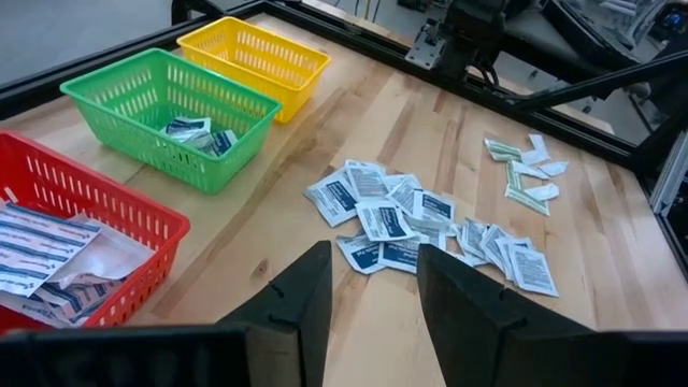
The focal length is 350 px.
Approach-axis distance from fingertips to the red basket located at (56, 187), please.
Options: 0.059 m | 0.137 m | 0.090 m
0.137 m
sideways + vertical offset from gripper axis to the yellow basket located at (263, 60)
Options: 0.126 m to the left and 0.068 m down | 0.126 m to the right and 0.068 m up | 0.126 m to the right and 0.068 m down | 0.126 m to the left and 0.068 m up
0.126 m to the left and 0.068 m up
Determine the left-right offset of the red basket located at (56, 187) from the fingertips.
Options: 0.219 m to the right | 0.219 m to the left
0.219 m to the left
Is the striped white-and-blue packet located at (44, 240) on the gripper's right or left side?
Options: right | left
left
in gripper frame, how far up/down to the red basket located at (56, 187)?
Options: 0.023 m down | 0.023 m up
0.023 m down
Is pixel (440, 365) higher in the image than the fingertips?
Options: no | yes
no
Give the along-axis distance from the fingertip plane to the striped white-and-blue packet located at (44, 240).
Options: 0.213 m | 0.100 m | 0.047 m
0.100 m
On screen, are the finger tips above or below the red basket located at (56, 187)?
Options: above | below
below
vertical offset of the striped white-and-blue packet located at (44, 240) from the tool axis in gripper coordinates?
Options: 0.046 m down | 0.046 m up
0.046 m down
